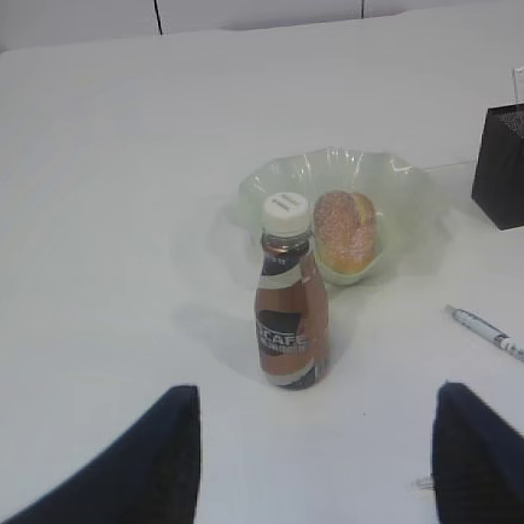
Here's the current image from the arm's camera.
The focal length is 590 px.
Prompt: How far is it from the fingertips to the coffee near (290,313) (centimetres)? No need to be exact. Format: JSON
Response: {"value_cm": 31}

